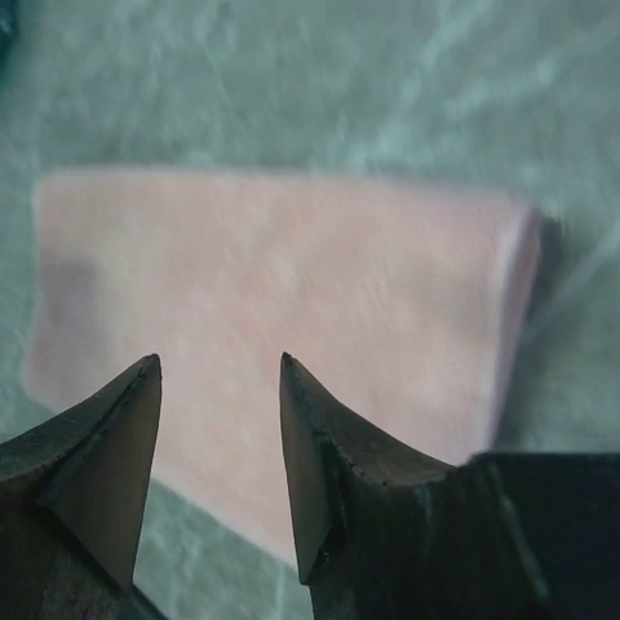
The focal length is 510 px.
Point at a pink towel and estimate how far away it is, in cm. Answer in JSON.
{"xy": [390, 284], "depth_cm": 21.6}
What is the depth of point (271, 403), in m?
0.260
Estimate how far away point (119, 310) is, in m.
0.346
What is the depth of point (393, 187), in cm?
21.5
